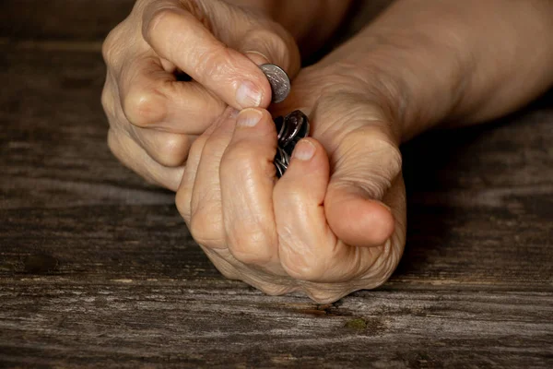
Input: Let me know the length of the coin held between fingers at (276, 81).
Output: 1.7 centimeters or so.
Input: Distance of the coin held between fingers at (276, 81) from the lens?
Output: The coin held between fingers at (276, 81) sits about 52.6 centimeters away.
